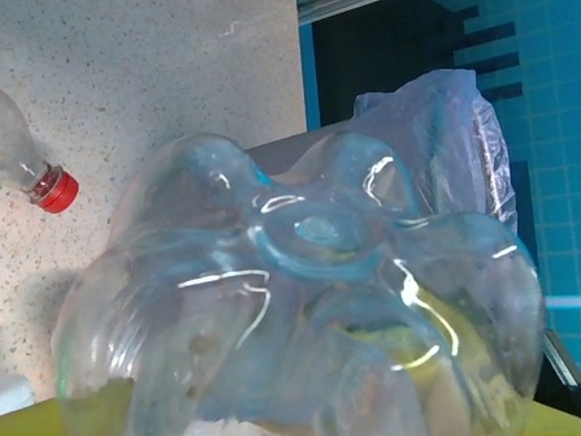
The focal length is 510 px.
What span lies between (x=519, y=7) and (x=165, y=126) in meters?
0.526

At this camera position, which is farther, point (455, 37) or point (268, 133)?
point (455, 37)

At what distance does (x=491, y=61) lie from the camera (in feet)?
2.368

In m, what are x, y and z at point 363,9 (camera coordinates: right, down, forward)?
(0.117, -0.335, 0.819)

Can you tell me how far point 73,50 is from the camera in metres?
0.412

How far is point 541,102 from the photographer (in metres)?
0.691

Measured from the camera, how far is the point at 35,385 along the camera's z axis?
352 mm

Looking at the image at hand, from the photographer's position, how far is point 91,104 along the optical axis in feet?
1.391

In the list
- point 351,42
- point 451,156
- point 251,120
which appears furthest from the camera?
point 351,42

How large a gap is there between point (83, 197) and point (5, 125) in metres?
0.121

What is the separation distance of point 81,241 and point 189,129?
184mm

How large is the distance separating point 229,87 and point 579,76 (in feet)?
1.500

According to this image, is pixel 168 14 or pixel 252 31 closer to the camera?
pixel 168 14

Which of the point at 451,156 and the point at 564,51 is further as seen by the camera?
the point at 564,51

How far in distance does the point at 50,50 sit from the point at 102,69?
0.052 m

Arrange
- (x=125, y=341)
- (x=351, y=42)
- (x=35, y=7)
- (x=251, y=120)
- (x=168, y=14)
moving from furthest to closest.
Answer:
(x=351, y=42), (x=251, y=120), (x=168, y=14), (x=35, y=7), (x=125, y=341)

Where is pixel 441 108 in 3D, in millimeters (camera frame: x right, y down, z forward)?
(89, -65, 302)

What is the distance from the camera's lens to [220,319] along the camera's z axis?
6.4 cm

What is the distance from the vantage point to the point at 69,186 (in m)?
0.343

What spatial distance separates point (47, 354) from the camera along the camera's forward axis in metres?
0.363

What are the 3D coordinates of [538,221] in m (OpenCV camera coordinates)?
(0.334, 0.005, 0.687)

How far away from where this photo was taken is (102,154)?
42.8cm

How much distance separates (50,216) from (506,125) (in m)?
0.600
